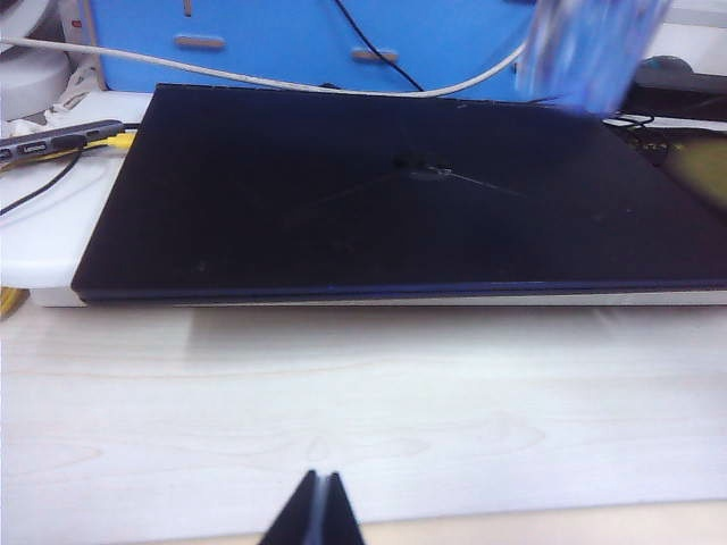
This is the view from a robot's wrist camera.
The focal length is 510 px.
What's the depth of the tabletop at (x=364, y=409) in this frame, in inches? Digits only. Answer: 9.7
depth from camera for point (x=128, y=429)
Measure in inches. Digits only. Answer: 9.0
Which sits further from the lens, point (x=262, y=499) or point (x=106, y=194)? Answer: point (x=106, y=194)
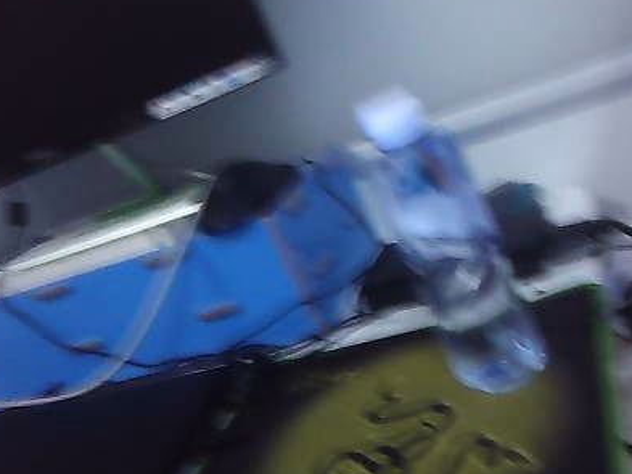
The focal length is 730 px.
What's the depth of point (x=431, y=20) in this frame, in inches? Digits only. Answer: 27.7
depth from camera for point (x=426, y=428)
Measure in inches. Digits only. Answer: 17.0
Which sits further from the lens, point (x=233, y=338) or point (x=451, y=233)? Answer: point (x=233, y=338)
